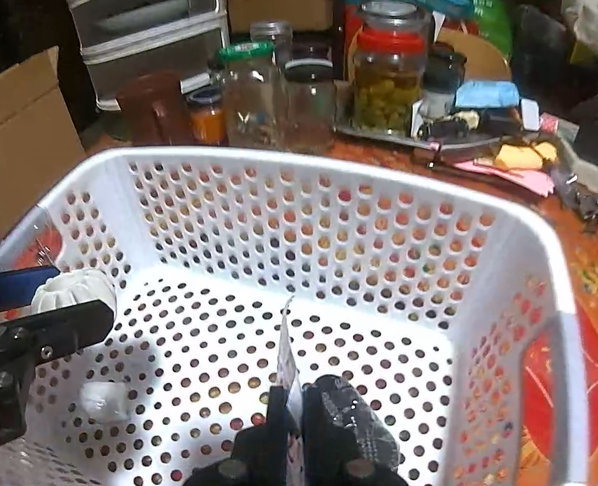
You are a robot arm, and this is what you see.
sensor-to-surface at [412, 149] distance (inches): 17.4
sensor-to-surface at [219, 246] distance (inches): 10.5
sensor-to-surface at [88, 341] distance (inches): 5.1
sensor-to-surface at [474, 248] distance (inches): 7.5
